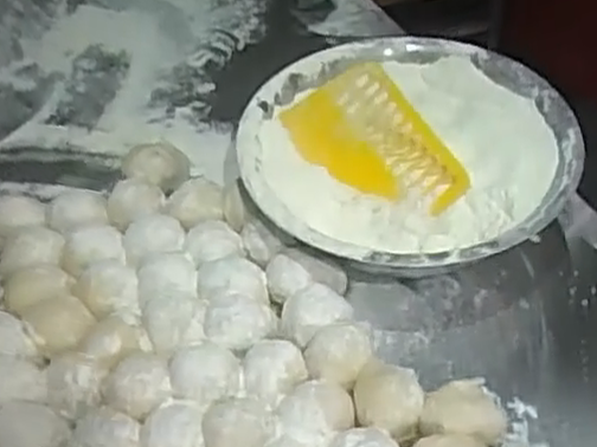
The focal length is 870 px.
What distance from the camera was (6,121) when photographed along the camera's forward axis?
3.023 feet

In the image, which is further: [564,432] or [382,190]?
[382,190]

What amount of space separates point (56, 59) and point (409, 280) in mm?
507

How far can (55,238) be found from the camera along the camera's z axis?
73.1 cm

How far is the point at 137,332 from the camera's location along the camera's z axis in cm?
65.9

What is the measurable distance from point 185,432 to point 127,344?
96 mm

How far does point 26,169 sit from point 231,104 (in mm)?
205

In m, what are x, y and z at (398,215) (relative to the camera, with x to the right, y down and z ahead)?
(0.083, -0.006, 0.723)

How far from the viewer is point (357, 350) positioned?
0.610 m

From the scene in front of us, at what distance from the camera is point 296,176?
749mm

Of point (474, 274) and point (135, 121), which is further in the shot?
point (135, 121)

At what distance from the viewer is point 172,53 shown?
0.962 meters

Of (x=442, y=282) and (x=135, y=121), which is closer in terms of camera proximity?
(x=442, y=282)

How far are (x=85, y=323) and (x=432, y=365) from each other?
0.857ft

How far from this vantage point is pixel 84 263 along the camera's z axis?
2.341ft

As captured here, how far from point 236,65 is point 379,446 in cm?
52.1

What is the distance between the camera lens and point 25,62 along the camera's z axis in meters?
0.980

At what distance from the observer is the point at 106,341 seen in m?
0.633

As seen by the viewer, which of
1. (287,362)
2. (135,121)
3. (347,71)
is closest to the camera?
(287,362)

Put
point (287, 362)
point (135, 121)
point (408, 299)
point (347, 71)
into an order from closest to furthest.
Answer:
point (287, 362), point (408, 299), point (347, 71), point (135, 121)

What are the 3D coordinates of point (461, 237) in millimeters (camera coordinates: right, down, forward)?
(132, 11, 701)

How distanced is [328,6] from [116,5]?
25.4 centimetres

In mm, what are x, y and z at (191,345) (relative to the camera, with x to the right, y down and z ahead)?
(-79, 91, 652)
